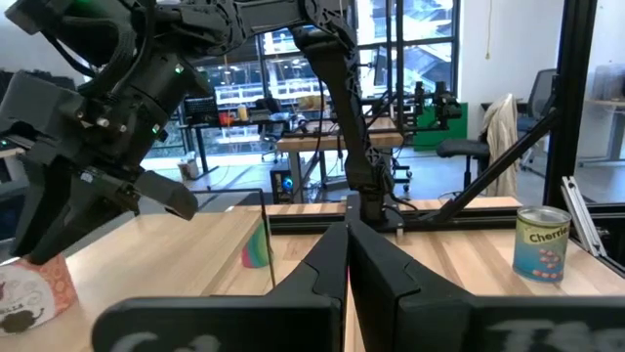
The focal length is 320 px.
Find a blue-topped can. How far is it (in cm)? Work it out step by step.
Position in the image: (543, 221)
Edge pixels: (536, 280), (545, 206)
Span in pixels = sqrt((545 - 536)^2 + (280 - 206)^2) = 75 px
Actual span ≈ 11.2 cm
Distance from the camera = focal length * actual span / span in pixels = 320 * 11.2 / 75 = 47.8 cm
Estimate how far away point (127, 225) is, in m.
0.43
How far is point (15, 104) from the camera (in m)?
0.23
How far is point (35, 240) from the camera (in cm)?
25.0
